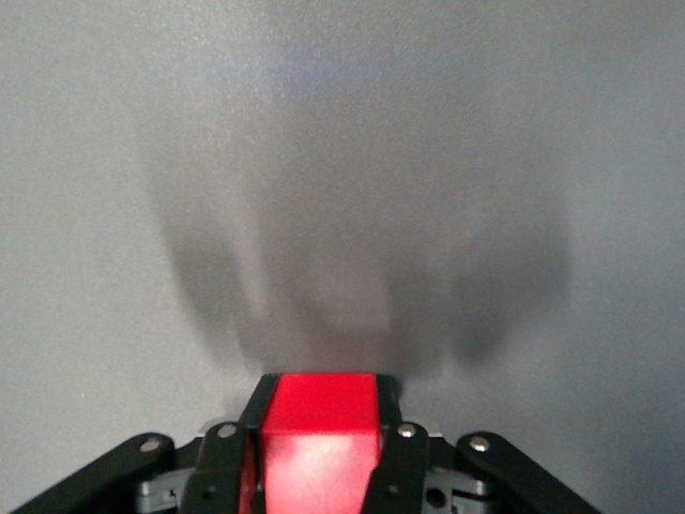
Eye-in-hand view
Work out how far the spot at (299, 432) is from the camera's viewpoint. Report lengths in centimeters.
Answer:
approximately 11.6cm
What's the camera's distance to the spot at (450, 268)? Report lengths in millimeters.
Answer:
approximately 143mm
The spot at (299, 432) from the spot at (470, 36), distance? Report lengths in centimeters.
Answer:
approximately 13.0cm
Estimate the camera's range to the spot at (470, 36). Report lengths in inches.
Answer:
approximately 5.1in
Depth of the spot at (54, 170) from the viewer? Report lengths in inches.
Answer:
approximately 5.4in
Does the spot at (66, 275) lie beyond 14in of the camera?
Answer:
no
